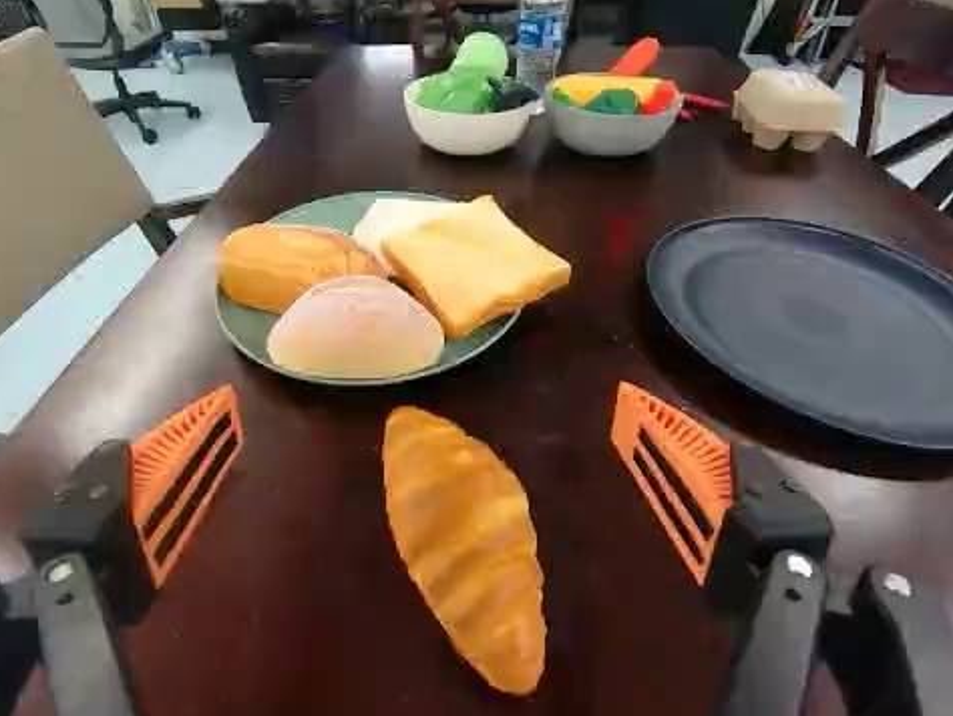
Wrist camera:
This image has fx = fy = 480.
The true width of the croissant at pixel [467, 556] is 6 centimeters.
